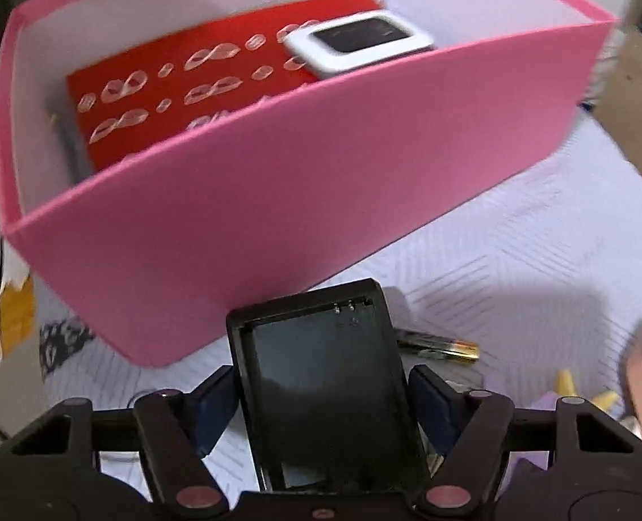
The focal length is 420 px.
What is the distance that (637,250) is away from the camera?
8.50 inches

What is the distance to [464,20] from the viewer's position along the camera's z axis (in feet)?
0.88

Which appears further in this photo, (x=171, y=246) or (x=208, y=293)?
(x=208, y=293)

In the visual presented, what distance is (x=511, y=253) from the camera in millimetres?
213

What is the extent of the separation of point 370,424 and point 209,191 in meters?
0.08

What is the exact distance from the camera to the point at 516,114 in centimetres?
19.0

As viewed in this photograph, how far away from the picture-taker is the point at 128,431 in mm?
83

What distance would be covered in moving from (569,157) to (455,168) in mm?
128

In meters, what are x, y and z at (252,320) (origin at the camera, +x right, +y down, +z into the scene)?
(-0.021, 0.018, 0.129)

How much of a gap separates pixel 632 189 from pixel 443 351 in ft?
0.68

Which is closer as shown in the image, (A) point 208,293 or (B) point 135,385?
(A) point 208,293

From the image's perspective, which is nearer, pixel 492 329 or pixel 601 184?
pixel 492 329

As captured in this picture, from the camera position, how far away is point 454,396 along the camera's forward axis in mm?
99

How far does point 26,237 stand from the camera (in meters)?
0.09

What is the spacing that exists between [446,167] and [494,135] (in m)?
0.04

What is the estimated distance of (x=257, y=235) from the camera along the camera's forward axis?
14.4 centimetres

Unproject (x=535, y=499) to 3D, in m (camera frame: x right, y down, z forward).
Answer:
(0.033, 0.036, 0.051)

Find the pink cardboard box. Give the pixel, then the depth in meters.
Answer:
(303, 170), 0.132 meters
